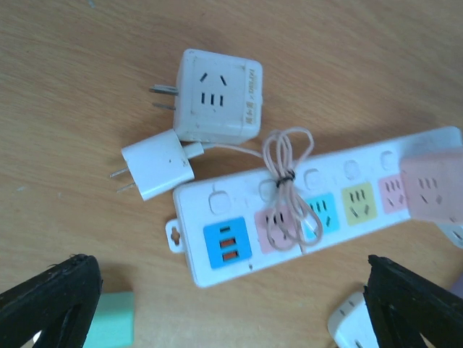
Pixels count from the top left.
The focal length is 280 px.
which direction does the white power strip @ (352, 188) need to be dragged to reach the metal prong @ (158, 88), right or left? left
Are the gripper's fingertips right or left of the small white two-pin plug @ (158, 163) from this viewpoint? right
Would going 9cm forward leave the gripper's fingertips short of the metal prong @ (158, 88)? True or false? true
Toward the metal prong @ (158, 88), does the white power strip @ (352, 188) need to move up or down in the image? up
